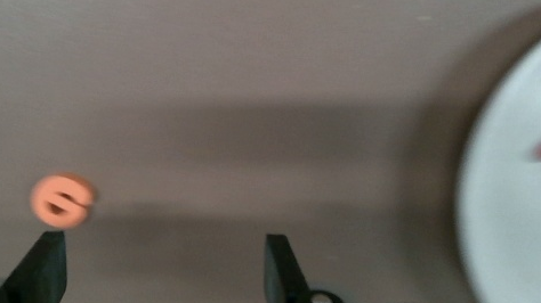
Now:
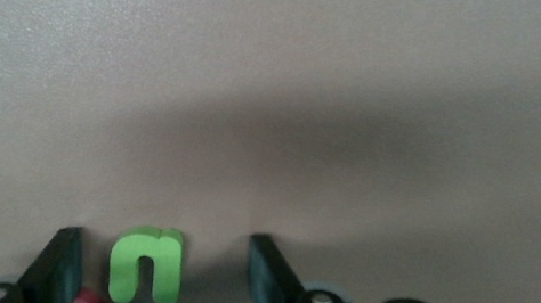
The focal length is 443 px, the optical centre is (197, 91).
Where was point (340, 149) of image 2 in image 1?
[94, 282]
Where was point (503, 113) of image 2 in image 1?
[200, 278]
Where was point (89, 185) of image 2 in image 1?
out of view
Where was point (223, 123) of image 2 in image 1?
[21, 252]
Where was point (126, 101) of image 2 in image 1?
out of view
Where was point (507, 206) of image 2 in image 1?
out of view
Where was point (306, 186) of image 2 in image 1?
[68, 300]
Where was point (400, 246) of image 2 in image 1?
out of view
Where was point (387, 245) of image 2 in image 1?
out of view
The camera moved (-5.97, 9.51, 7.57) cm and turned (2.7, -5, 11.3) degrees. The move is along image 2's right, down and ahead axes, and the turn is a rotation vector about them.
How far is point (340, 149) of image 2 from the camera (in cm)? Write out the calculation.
Same point in image 1: (94, 282)
Lens distortion: small
With the camera's turn undone = (94, 282) rotated by (-2.7, 5, -11.3) degrees = (174, 318)
Disparity in y = 318 - 149 = 169 px
Pixels from centre = 318 - 91 = 227 px
Depth = (focal length * move down - pixels from centre * move ahead) / disparity = (443 * 9.51 - 227 * 7.57) / 169 = (4212.93 - 1718.39) / 169 = 2494.54 / 169 = 14.8 cm
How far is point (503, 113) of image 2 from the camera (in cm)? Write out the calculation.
Same point in image 1: (200, 278)
Lens distortion: small
With the camera's turn undone = (200, 278) rotated by (-2.7, 5, -11.3) degrees = (279, 296)
Disparity in x = 279 - 503 = -224 px
Pixels from centre = 279 - 197 = 82 px
Depth = (focal length * move right - pixels from centre * move ahead) / disparity = (443 * (-5.97) - 82 * 7.57) / (-224) = (-2644.71 - 620.74) / (-224) = -3265.45 / (-224) = 14.6 cm
